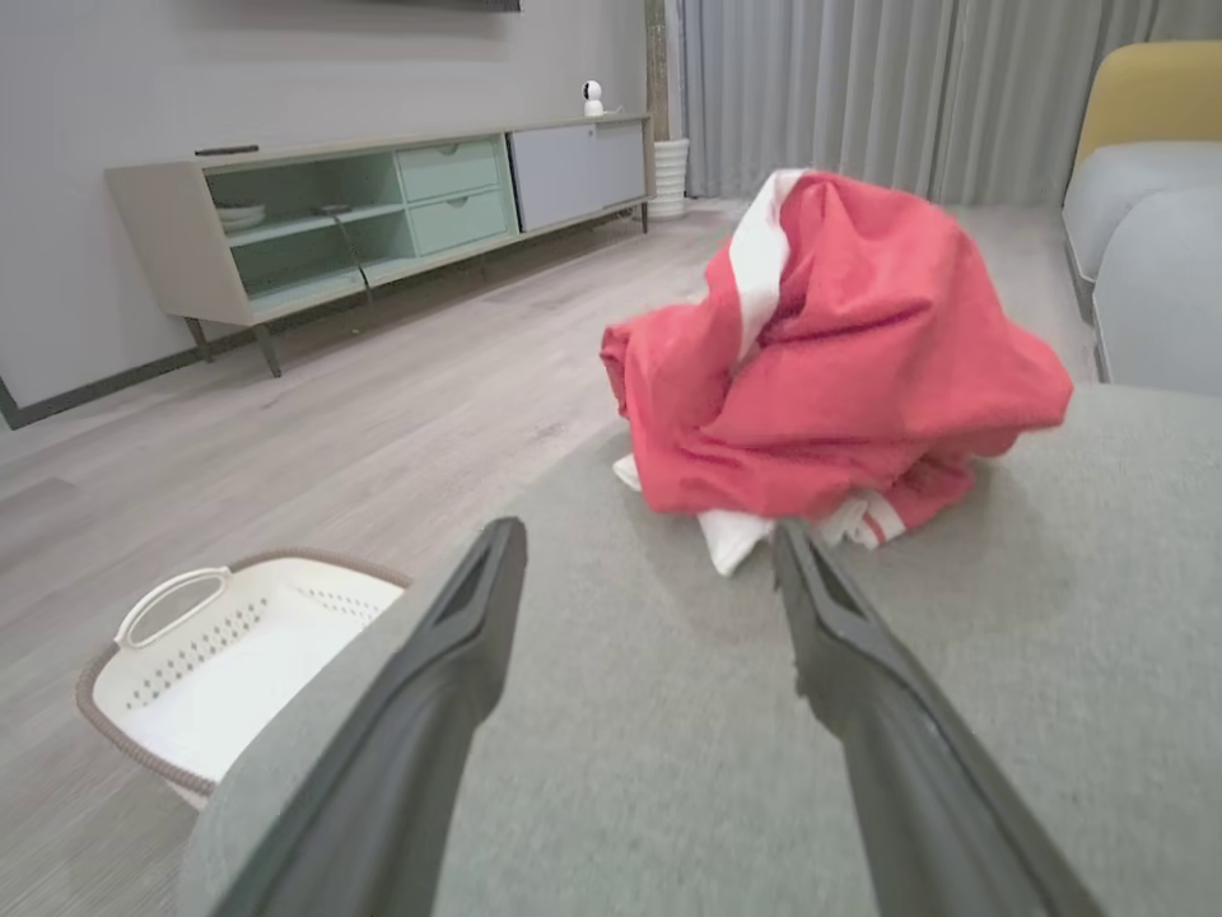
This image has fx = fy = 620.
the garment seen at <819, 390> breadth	16.6 cm
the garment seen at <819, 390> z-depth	21.5 cm
